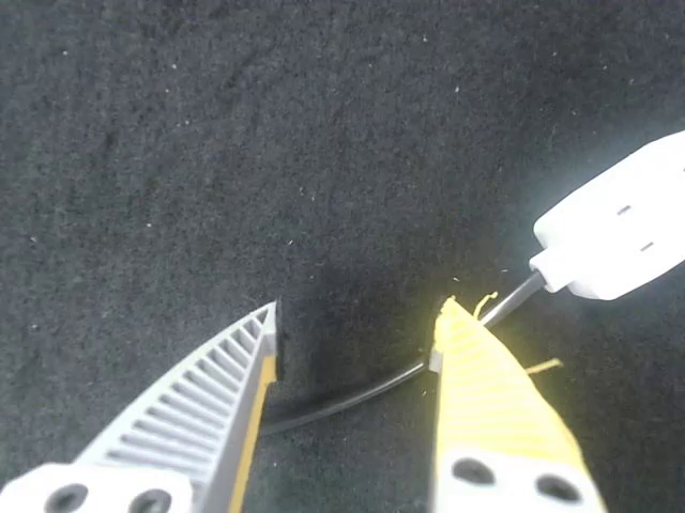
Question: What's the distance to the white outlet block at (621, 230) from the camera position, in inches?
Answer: ~5.2 in

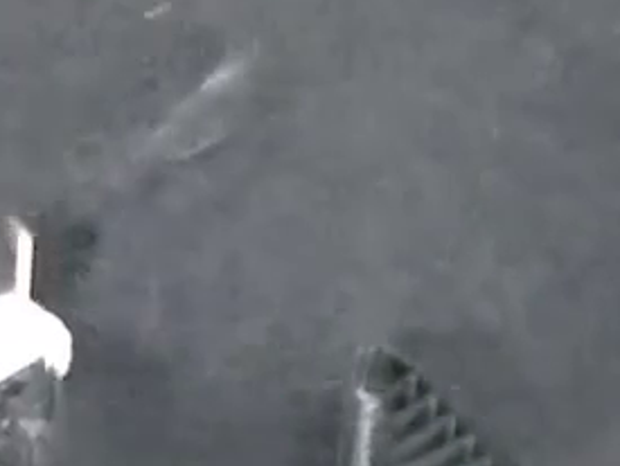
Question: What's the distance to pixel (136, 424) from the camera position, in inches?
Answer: ~5.2 in

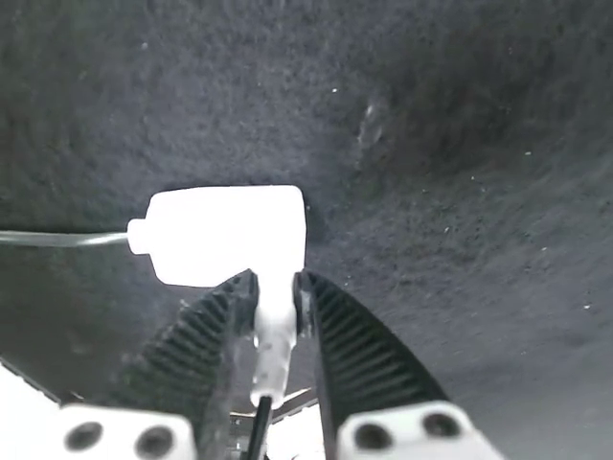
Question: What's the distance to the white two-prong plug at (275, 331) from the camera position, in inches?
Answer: ~4.8 in

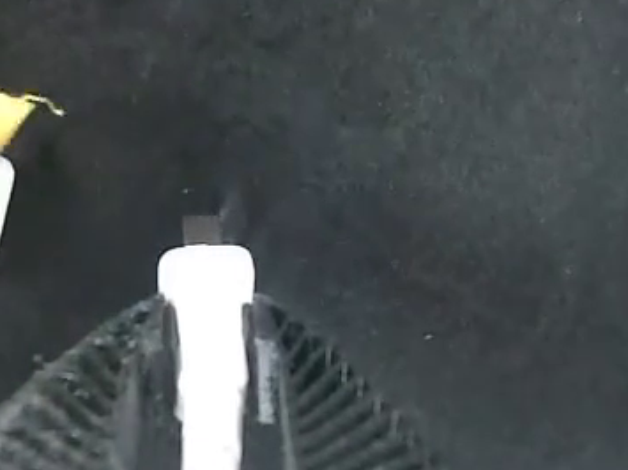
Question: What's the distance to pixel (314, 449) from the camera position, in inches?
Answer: ~3.8 in

